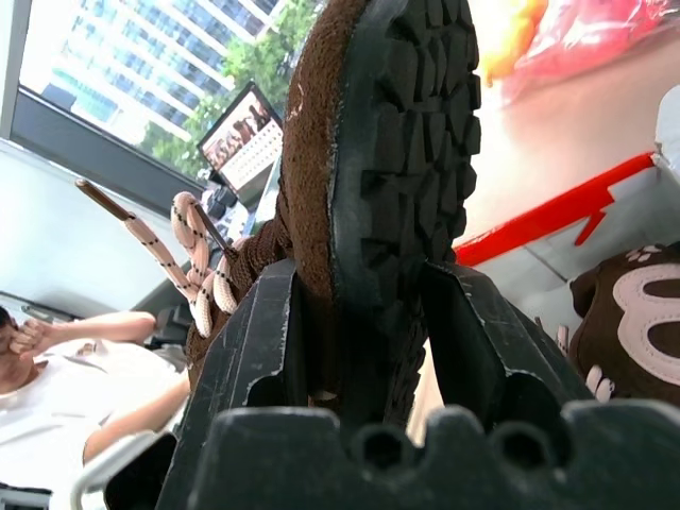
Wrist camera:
<question>How far is the lugged black sole located at (409, 149) away from the white shirt located at (64, 367)? In cm, please. Leave out the unit.</question>
<answer>111.1</answer>
<question>Point (72, 412) to point (545, 29), how far? In cm, please. Leave out the unit.</question>
<answer>107.7</answer>
<question>Which one is deeper in the image, the white shirt located at (64, 367) or the lugged black sole located at (409, 149)?</question>
<answer>white shirt</answer>
<question>Which is at less depth: point (420, 464) or point (333, 142)?</question>
<answer>point (420, 464)</answer>
<question>Depth estimate for point (582, 39), please. In cm, please. Leave out the unit.</question>
<answer>31.3</answer>
<question>Point (72, 412) further away than point (340, 443)?</question>
<answer>yes</answer>
